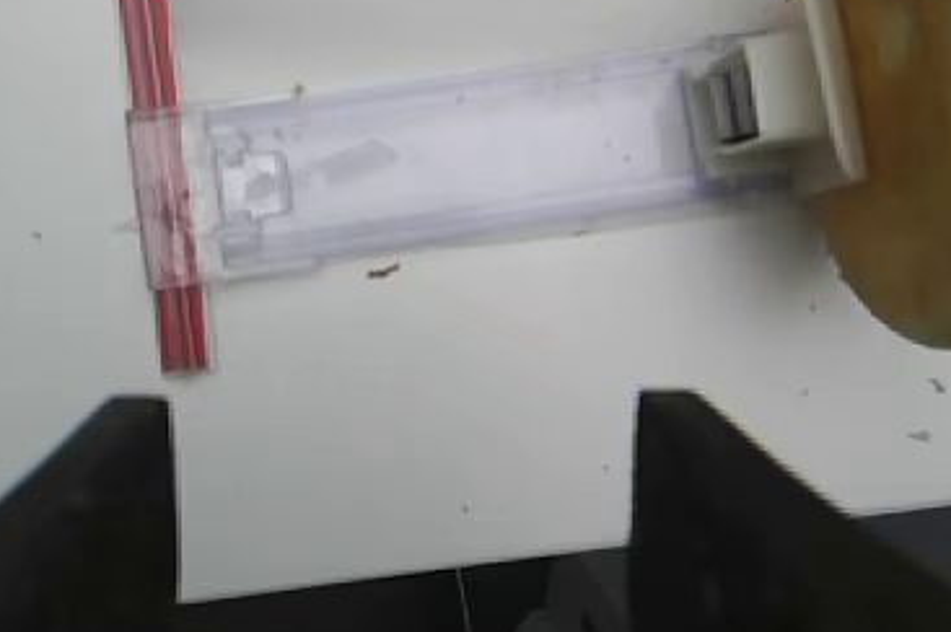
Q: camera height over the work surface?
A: Roughly 0.275 m.
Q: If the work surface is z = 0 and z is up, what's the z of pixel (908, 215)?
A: Roughly 0.062 m.
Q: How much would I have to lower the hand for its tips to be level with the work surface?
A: Roughly 0.152 m.
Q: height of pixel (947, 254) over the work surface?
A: Roughly 0.073 m.
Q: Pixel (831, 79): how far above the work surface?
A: Roughly 0.053 m.
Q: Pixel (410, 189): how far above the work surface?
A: Roughly 0.000 m.
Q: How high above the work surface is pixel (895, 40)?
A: Roughly 0.068 m.
